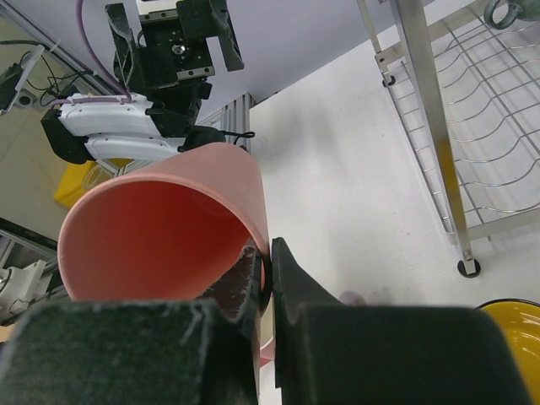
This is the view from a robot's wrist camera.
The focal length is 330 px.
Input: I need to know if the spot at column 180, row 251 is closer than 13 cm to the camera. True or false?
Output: False
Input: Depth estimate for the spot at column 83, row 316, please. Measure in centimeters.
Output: 3.4 cm
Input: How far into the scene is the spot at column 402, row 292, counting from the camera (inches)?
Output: 16.2 in
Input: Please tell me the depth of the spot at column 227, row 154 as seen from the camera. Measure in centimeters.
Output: 18.9 cm
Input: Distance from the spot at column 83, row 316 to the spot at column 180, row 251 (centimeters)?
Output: 16.5 cm
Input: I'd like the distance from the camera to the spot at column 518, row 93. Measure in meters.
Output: 0.462 m
